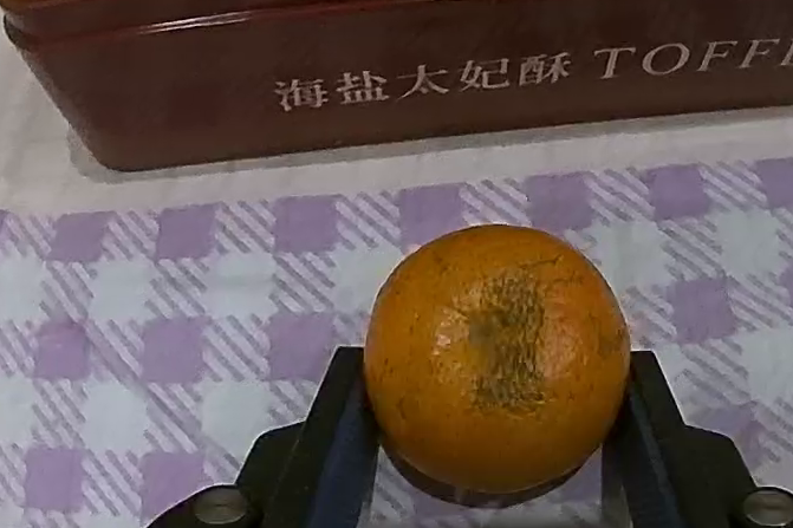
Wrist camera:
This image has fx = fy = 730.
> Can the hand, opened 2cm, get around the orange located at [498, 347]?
No.
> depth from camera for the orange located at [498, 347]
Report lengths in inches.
3.9in.
